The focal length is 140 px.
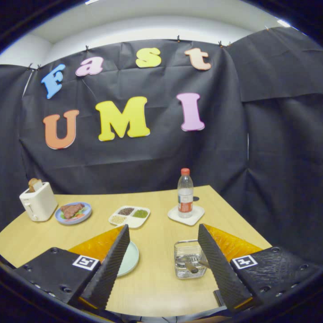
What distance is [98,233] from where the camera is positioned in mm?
446

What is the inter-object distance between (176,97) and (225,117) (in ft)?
1.22

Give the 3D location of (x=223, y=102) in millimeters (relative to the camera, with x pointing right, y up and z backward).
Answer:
(442, 490, -886)

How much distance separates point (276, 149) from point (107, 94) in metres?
1.15

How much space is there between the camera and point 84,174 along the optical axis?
900 mm

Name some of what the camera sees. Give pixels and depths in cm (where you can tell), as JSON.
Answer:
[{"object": "pale green round plate", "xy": [128, 259], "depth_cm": 31.5}, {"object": "clear wire cutlery holder", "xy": [188, 259]}]

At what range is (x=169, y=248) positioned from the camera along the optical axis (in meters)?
0.37

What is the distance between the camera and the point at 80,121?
2.751ft

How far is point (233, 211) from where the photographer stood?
0.52 m

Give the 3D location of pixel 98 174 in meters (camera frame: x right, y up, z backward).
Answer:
(-0.430, -0.101, -0.916)

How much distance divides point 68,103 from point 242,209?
1636 mm

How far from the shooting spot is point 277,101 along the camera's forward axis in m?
0.55

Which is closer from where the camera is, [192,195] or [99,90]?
[192,195]

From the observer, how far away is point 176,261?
27.0 centimetres

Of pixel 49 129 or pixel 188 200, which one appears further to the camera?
pixel 49 129

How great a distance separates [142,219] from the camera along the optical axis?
1.760 feet

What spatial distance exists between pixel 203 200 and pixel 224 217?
6.88 inches
